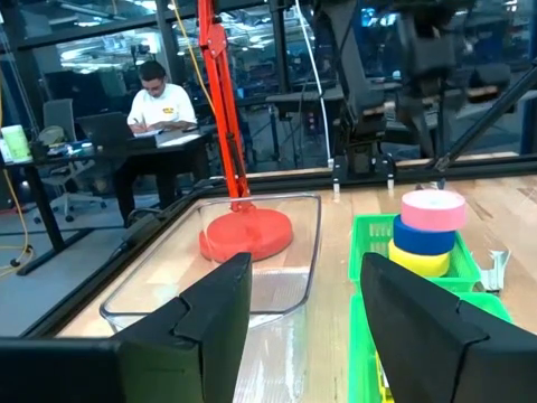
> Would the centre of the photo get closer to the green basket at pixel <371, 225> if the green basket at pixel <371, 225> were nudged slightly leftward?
yes
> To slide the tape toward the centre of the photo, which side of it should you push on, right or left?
right
